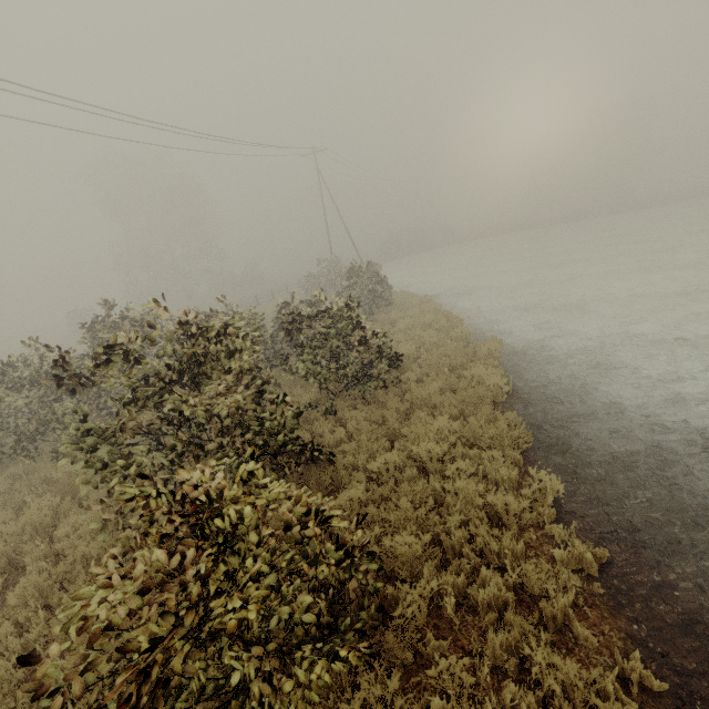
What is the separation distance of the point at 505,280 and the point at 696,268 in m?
8.50

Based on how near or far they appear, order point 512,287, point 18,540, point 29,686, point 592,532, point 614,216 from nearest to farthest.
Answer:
1. point 29,686
2. point 592,532
3. point 18,540
4. point 512,287
5. point 614,216

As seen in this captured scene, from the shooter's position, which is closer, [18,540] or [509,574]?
[509,574]

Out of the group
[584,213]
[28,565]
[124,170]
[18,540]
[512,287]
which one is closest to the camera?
[28,565]

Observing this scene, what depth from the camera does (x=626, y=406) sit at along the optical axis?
723 cm

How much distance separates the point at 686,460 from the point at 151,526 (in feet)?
24.4

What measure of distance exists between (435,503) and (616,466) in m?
2.98

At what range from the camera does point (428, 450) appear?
20.4ft

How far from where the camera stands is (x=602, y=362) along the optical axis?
9.21 m

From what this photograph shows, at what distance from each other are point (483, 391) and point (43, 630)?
825 cm

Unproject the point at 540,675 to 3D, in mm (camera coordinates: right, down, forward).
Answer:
(1651, 2854, 3154)

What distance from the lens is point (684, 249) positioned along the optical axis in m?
21.0

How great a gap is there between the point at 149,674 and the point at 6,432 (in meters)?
10.9

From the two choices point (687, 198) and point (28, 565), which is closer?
point (28, 565)

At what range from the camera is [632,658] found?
3.29 metres

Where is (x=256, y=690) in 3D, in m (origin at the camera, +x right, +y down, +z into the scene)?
(-0.55, 1.87, 1.97)

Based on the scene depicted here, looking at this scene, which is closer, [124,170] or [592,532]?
[592,532]

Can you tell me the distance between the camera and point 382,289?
1792 centimetres

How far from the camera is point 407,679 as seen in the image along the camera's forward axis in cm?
359

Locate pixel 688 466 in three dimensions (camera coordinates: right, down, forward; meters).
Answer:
(5.14, 1.73, 5.45)

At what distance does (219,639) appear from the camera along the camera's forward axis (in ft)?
10.0
